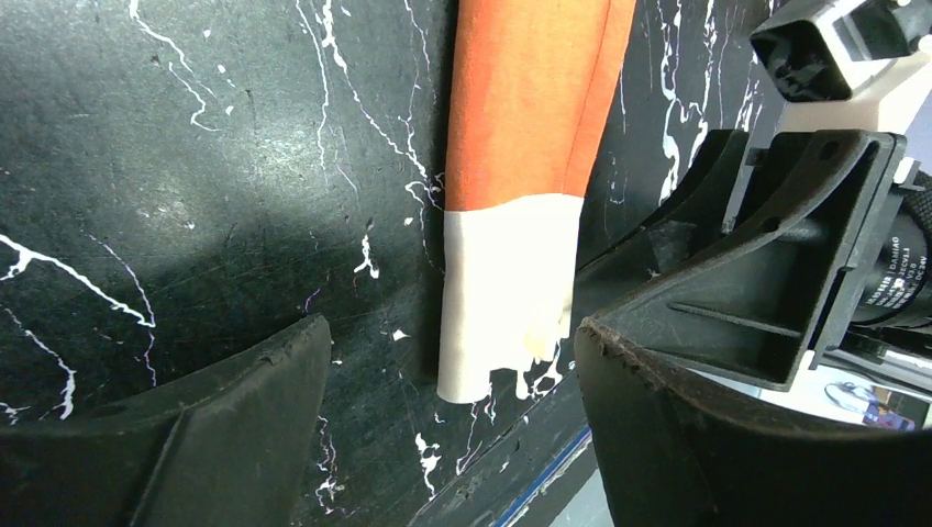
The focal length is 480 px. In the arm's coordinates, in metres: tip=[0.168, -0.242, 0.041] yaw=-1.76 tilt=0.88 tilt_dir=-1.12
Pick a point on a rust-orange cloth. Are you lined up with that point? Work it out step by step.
Rust-orange cloth: pixel (539, 55)
Spot straight below the gripper: (394, 295)
Gap right in the image ≈ 0.050 m
Gap up in the image ≈ 0.078 m
Image right, in the arm's axes = (cos(yaw), sin(yaw)) = (cos(-1.76), sin(-1.76)) = (-0.188, -0.982)
Image up, in the arm's axes = (-sin(yaw), cos(yaw)) = (0.982, -0.188)
Move = gap right × image right + gap up × image up = 0.050 × (-0.188, -0.982) + 0.078 × (0.982, -0.188) = (0.067, -0.064) m
New position = tip + move = (0.168, -0.242) + (0.067, -0.064) = (0.235, -0.306) m
Length of the move = √(0.067² + (-0.064)²) = 0.093 m
Lined up (within 0.02 m)? 0.093 ≥ 0.02, so no
